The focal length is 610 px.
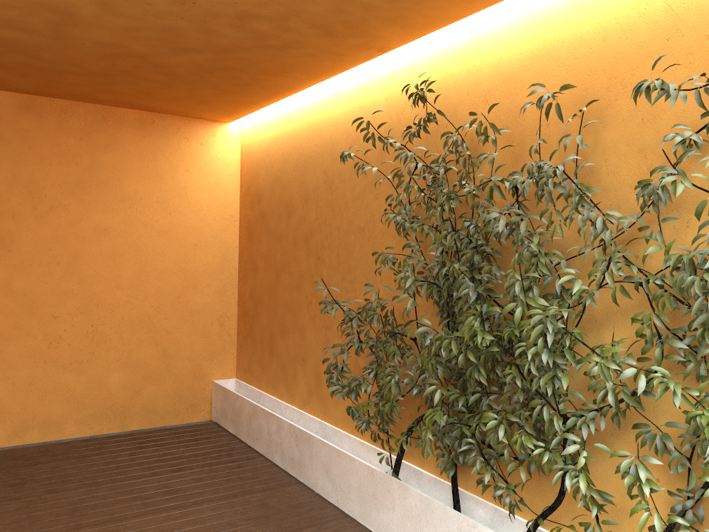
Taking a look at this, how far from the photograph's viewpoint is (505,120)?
10.6 ft

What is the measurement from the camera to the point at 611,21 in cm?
270

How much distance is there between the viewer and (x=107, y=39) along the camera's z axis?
12.5 ft

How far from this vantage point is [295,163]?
5237mm

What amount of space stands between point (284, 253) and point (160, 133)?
173 centimetres

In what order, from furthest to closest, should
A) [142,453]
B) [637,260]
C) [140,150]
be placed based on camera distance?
1. [140,150]
2. [142,453]
3. [637,260]

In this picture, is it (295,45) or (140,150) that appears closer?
(295,45)

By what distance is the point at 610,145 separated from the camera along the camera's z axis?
270 centimetres

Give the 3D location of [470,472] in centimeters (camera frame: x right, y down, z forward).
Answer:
(65, 115, 342)

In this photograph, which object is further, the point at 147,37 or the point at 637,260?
the point at 147,37

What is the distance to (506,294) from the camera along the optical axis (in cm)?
263

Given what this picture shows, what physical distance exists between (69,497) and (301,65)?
335cm

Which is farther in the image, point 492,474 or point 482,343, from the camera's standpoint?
point 492,474

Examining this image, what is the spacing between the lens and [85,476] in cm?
457

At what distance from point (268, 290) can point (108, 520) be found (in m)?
2.41

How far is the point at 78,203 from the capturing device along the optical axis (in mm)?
5467

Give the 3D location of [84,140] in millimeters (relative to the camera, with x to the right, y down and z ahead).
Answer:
(-2408, -1116, 5482)

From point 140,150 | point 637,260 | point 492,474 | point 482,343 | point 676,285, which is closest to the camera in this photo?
point 676,285

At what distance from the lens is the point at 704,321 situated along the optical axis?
2.11 metres

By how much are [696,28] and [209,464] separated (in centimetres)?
432

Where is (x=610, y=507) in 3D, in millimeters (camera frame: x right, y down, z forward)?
(1119, 1055, 2685)

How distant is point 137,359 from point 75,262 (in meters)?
1.06

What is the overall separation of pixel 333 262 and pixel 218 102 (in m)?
1.84
